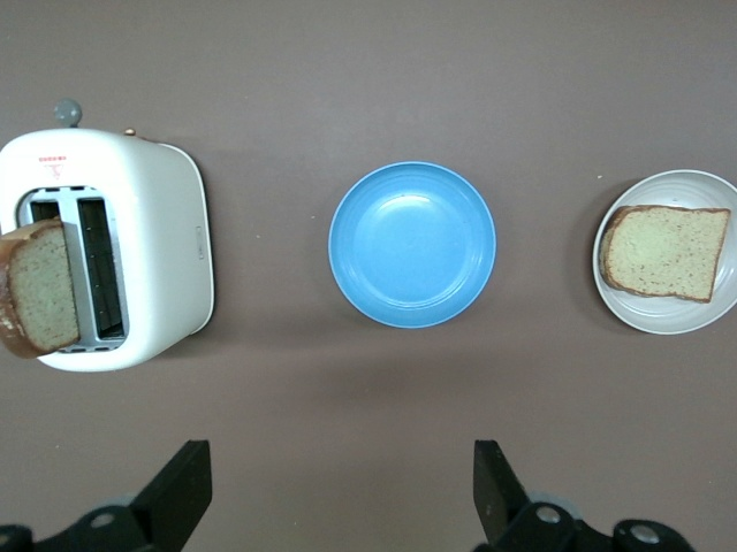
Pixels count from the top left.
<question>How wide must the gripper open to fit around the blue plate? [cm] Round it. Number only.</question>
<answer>20</answer>
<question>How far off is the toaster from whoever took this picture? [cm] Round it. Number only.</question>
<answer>39</answer>
